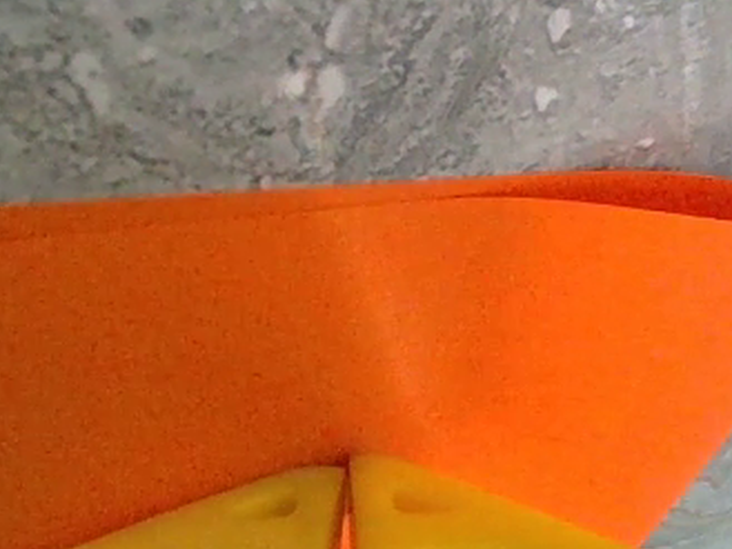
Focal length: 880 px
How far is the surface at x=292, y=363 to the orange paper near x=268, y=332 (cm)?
0.5cm

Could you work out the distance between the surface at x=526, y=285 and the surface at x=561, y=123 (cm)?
1.7cm

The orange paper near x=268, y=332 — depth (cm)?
7.1cm

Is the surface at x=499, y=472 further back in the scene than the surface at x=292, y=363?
yes

